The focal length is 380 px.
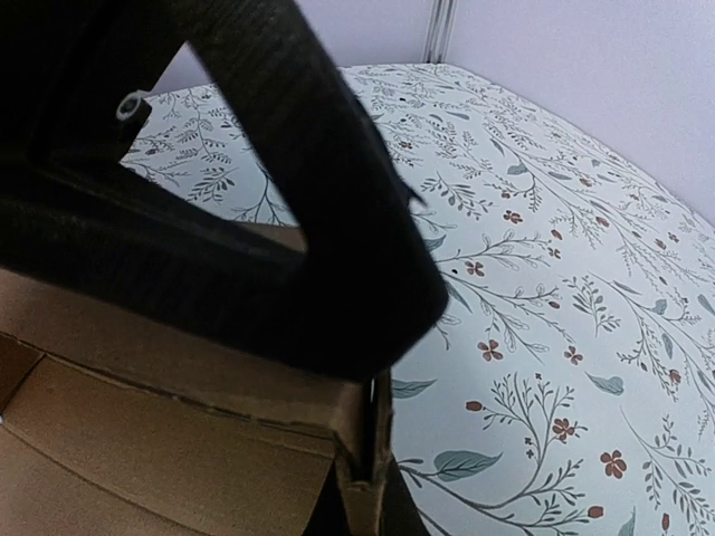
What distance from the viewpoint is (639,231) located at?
0.303 metres

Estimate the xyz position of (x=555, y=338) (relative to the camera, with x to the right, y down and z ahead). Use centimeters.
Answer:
(11.6, 4.3, 20.1)

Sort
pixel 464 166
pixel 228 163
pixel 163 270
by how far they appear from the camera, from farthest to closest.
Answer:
1. pixel 464 166
2. pixel 228 163
3. pixel 163 270

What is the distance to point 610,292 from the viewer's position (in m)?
0.236

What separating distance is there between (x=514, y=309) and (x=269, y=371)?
0.194 meters

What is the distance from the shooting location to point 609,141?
46.0cm

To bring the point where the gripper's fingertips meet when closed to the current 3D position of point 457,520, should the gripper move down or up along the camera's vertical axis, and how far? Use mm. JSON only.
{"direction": "down", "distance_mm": 51}

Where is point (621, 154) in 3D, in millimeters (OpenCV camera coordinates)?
(384, -163, 451)

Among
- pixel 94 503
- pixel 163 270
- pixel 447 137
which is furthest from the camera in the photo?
pixel 447 137

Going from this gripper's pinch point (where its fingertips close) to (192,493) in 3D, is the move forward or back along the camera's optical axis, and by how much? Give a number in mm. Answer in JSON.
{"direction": "forward", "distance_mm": 28}

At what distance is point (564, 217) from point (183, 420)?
31.8 cm

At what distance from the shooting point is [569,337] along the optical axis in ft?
0.665

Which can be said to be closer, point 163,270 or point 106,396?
point 163,270

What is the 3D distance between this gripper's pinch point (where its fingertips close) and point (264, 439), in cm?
6.7

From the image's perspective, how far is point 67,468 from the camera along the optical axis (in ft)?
0.378

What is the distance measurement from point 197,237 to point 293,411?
0.026 metres

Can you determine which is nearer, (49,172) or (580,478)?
(49,172)

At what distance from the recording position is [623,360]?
0.193 meters

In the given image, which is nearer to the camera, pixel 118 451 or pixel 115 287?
pixel 115 287

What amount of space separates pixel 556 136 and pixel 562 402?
400 millimetres

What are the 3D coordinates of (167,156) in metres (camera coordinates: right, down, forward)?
(-0.170, -0.096, 0.300)

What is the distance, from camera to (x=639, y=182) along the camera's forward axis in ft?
1.288

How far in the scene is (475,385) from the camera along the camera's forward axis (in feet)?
0.577

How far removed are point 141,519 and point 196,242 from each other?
0.139m

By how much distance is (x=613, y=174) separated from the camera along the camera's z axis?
1.279 ft

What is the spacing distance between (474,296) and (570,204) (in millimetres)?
178

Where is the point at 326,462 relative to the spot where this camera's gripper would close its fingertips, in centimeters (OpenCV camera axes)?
(-1.4, 2.5, 4.3)
